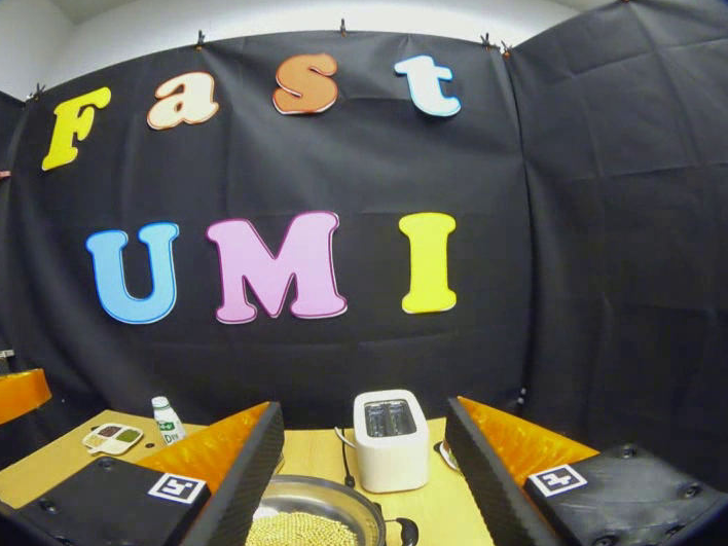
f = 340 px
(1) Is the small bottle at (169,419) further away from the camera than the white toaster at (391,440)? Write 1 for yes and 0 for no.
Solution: 1
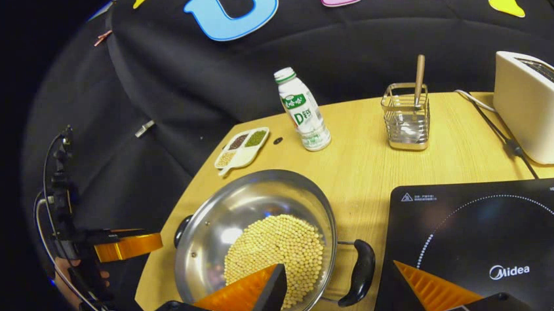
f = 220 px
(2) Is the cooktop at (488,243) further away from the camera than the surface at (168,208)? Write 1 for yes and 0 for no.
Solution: 0
